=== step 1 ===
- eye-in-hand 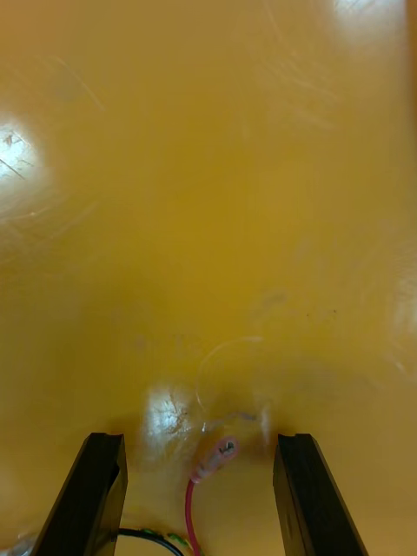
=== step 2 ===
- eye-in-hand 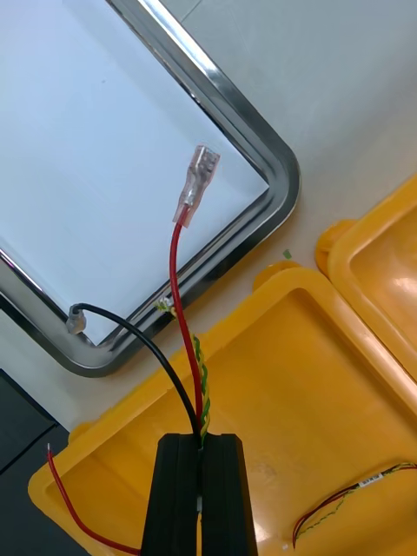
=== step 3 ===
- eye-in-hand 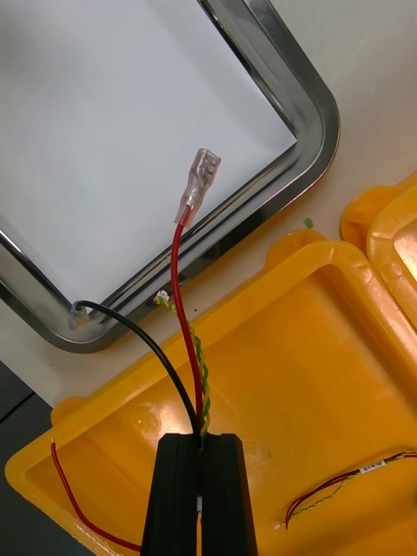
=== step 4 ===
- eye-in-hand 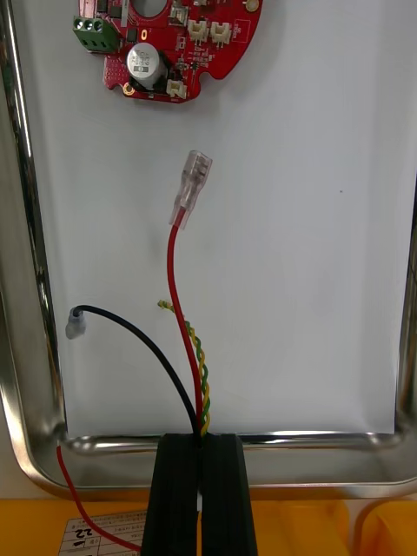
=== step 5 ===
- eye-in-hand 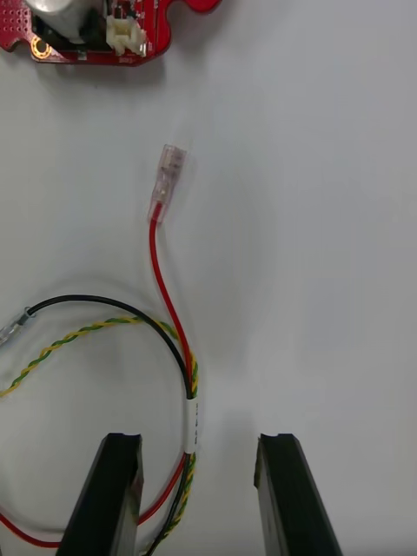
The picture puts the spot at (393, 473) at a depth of 14 centimeters.
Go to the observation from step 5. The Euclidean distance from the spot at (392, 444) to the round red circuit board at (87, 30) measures 17 centimeters.
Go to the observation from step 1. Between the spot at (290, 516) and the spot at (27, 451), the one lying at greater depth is the spot at (27, 451).
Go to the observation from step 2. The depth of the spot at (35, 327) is 29 centimeters.
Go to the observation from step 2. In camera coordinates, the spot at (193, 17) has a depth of 26 centimeters.
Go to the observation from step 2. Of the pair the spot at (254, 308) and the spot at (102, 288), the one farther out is the spot at (102, 288).
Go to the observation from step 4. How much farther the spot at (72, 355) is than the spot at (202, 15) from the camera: 6 centimeters.
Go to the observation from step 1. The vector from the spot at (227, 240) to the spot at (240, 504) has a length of 9 centimeters.
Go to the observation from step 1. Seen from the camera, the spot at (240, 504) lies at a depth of 11 centimeters.
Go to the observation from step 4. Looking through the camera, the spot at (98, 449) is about 22 centimeters away.
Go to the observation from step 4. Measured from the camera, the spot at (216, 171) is 19 centimeters away.
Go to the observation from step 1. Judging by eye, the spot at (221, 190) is 8 centimeters from the camera.
